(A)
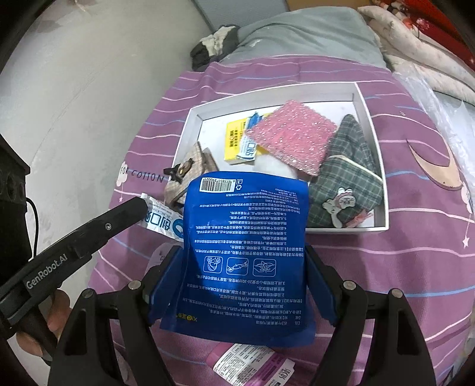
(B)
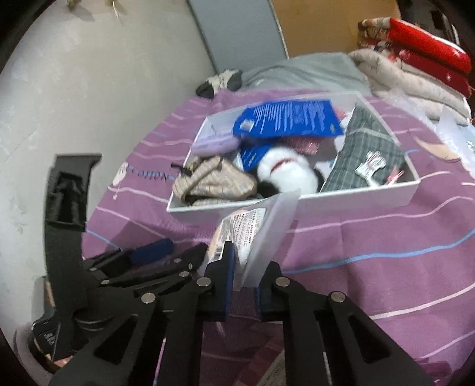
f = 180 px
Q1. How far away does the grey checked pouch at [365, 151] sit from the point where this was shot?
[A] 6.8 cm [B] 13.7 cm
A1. [B] 13.7 cm

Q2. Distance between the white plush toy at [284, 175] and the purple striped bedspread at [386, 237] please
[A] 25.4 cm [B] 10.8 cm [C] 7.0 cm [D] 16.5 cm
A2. [B] 10.8 cm

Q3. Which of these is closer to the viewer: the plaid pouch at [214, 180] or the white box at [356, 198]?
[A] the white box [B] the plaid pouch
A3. [A] the white box

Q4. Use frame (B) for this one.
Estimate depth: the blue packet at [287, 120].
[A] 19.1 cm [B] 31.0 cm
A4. [A] 19.1 cm

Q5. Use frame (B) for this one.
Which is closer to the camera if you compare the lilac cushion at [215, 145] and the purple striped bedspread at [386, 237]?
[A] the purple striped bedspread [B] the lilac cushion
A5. [A] the purple striped bedspread

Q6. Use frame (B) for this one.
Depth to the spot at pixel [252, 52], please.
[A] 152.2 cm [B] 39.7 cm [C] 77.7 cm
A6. [C] 77.7 cm

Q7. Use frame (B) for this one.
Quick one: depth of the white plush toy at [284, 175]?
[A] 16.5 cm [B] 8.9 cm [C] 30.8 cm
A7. [A] 16.5 cm

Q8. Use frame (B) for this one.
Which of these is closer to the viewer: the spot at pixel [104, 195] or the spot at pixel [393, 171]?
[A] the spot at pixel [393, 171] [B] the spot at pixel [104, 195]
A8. [A] the spot at pixel [393, 171]

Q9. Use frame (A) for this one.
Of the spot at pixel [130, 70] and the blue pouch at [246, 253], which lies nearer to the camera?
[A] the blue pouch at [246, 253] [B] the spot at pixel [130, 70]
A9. [A] the blue pouch at [246, 253]

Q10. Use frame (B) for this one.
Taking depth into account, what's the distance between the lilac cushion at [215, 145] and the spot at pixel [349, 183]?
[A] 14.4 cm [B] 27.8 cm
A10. [A] 14.4 cm

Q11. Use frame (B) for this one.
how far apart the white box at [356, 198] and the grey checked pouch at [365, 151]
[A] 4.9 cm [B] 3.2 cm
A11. [A] 4.9 cm

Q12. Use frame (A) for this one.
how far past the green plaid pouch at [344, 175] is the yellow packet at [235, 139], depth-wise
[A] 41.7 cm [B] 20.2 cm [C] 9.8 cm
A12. [C] 9.8 cm

